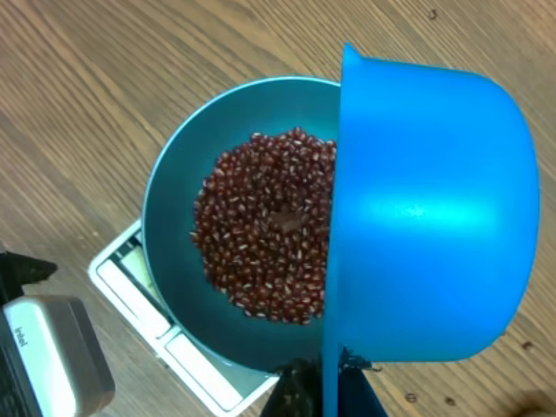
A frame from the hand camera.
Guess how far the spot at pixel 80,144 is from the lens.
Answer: The camera is 35 centimetres from the spot at pixel 80,144.
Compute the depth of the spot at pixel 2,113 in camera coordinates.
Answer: Close to 35 centimetres.
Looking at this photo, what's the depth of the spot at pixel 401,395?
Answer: About 34 centimetres.
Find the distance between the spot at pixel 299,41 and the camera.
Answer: Roughly 36 centimetres from the viewpoint.
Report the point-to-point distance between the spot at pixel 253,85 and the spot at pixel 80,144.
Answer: I'd say 17 centimetres.
